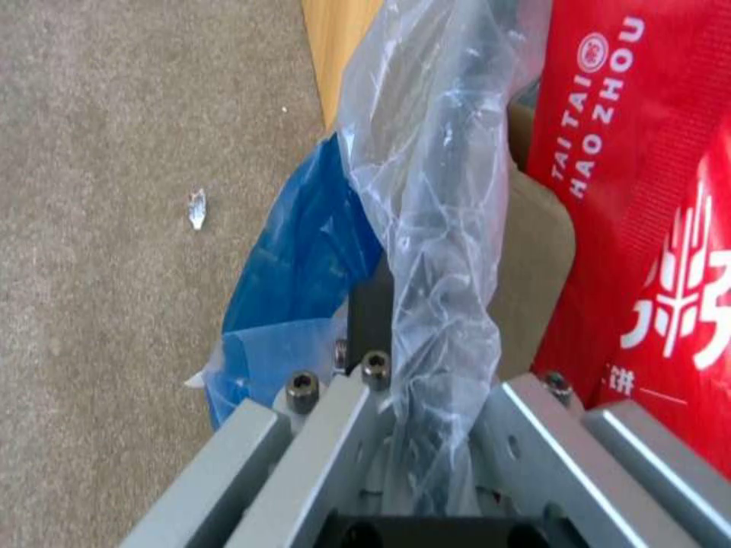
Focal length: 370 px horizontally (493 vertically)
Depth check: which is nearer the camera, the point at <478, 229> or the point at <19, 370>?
The point at <478, 229>
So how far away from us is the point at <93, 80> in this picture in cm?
~44.4 cm
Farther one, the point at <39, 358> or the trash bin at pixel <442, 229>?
The point at <39, 358>
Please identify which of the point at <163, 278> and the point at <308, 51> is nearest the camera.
The point at <163, 278>
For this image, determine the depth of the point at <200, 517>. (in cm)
~6.2 cm
